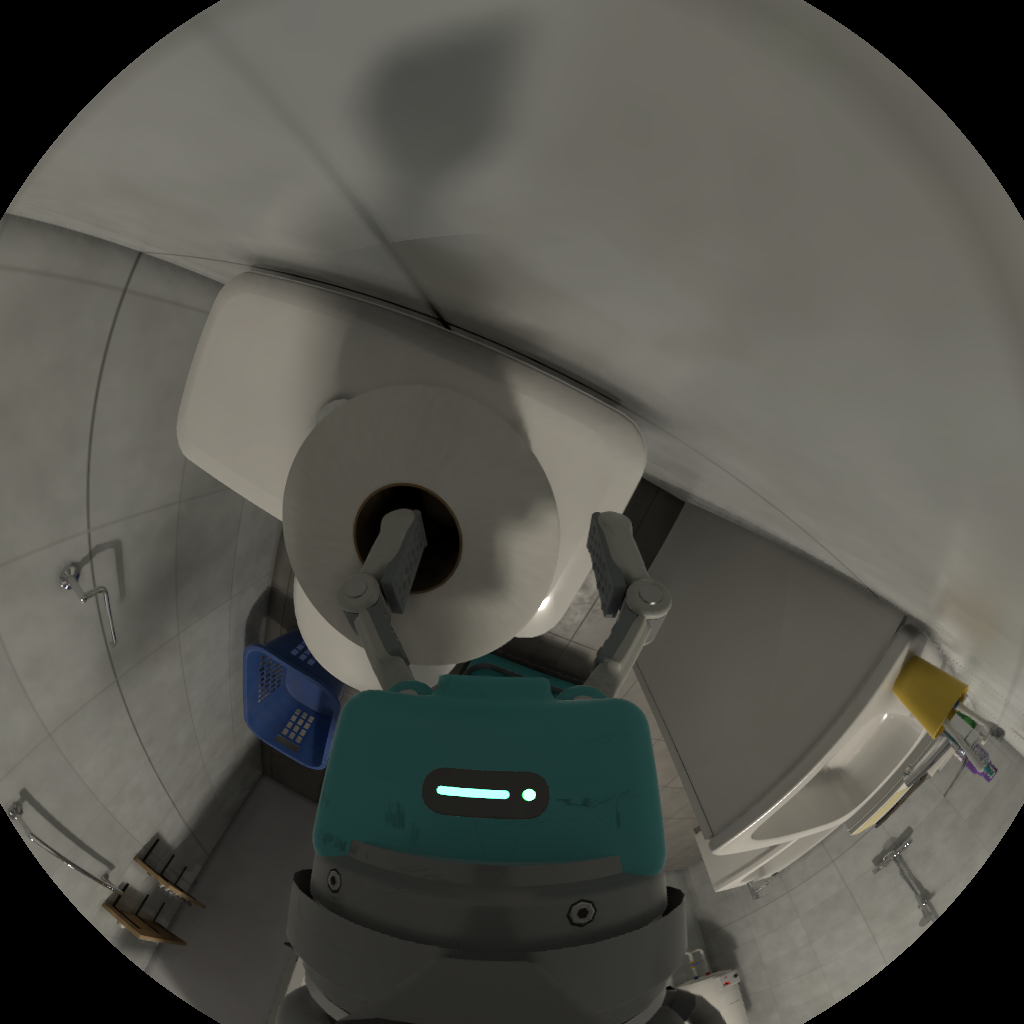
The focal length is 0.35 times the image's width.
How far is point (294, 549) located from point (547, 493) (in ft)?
0.34

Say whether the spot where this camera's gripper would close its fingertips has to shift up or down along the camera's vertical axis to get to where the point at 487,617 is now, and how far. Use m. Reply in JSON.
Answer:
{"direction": "down", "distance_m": 0.032}

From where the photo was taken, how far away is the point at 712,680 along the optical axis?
52.5 cm

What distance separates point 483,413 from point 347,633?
0.11m

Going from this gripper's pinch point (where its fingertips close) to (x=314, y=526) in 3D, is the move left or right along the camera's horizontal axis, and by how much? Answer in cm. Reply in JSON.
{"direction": "left", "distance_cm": 7.5}

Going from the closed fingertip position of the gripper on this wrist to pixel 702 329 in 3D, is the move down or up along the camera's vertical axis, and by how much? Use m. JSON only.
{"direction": "up", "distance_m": 0.063}

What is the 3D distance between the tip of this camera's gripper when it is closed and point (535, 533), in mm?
11

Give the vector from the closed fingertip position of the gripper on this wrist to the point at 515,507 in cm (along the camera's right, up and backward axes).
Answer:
(0.3, 1.0, -0.1)

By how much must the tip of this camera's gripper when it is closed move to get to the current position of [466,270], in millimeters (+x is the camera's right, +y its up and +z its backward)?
(-17, 110, -5)

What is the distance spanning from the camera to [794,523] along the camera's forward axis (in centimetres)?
27.1

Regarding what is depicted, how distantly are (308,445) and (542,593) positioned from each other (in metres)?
0.10

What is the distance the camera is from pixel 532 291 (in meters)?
0.12

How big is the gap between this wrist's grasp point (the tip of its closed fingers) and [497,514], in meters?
0.008

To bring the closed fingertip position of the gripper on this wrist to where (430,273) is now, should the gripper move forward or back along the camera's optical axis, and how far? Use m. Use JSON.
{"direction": "forward", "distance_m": 0.022}

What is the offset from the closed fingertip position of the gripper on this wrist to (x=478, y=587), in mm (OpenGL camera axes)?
(-10, -19, -8)

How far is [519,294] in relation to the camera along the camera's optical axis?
13.1cm

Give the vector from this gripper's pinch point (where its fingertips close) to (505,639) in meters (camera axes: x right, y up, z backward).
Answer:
(0.000, -0.041, -0.012)

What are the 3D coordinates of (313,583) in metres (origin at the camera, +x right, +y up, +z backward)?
(-0.082, -0.030, -0.129)

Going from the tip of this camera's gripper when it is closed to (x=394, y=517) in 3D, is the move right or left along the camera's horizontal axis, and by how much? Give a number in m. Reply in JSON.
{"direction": "left", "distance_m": 0.037}

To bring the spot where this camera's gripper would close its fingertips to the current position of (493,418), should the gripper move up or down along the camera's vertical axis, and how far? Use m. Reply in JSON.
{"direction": "up", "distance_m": 0.039}
